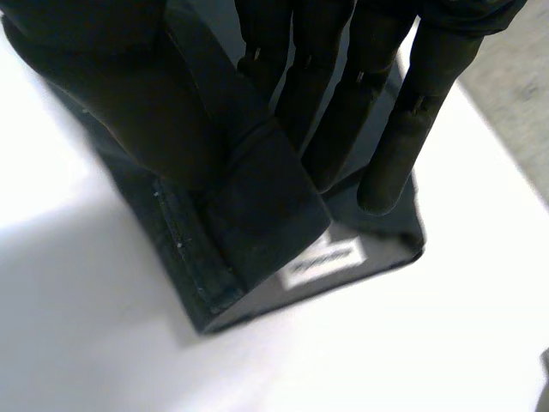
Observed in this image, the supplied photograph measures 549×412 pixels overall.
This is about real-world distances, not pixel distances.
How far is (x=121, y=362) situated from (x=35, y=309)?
0.170 ft

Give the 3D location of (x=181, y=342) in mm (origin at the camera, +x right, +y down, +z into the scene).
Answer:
(-53, 82, 198)

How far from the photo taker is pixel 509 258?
42.7 centimetres

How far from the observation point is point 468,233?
15.93 inches

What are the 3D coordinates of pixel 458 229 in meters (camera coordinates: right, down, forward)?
(0.221, 0.031, 0.397)

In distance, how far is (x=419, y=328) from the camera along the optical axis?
288mm

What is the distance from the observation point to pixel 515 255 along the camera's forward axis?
17.24 inches

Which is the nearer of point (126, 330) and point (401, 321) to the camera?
point (126, 330)

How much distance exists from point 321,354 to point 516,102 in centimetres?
54.4

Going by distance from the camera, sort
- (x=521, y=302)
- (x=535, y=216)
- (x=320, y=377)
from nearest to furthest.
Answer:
1. (x=320, y=377)
2. (x=521, y=302)
3. (x=535, y=216)

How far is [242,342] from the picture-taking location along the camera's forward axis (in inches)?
8.41

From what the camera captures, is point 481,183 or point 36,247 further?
point 481,183

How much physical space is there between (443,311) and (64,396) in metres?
0.295

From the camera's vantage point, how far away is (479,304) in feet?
1.093

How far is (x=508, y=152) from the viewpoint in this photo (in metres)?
0.560

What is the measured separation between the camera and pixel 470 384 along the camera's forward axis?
0.973 feet

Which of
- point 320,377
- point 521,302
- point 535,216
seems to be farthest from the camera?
point 535,216

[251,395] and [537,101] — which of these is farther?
[537,101]

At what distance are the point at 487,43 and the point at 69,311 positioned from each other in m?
0.668

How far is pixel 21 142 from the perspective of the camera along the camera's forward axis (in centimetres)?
19.4

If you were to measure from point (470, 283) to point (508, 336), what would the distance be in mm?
66

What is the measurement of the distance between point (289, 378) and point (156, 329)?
9.3cm

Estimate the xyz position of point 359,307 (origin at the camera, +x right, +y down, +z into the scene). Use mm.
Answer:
(69, 82, 264)
